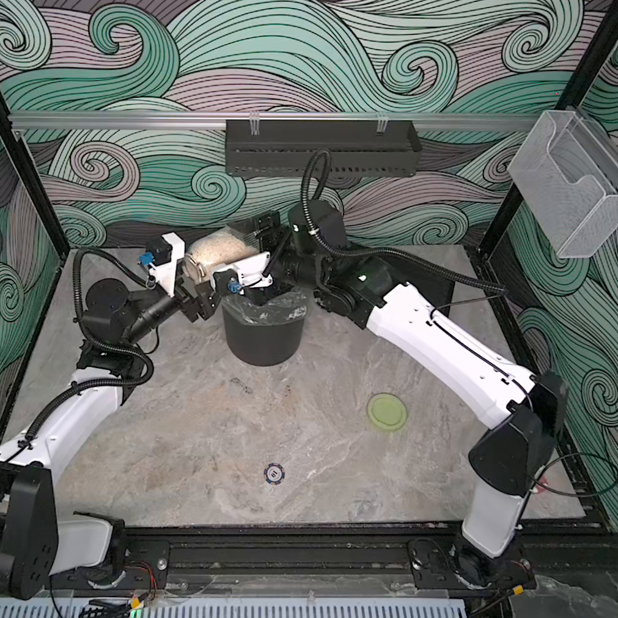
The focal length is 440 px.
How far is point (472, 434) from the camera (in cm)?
90.4
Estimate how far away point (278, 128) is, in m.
0.963
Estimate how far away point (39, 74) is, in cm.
91.3
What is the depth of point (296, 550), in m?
0.773
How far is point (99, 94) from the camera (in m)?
0.954
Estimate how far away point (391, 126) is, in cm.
96.0
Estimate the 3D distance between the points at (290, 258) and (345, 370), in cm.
45.6
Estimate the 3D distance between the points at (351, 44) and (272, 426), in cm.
77.6
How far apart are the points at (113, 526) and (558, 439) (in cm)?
60.1
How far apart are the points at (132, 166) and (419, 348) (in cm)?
83.7
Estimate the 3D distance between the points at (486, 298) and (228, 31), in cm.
87.6
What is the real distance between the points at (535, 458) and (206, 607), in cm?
56.1
